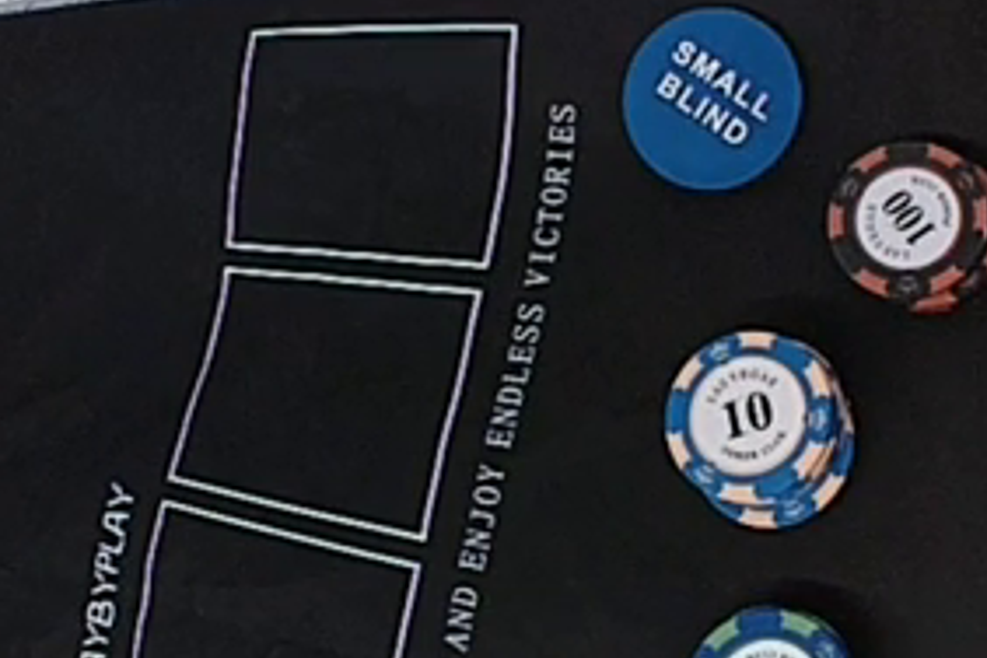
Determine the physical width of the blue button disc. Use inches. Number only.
2

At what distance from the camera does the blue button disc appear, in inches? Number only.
12

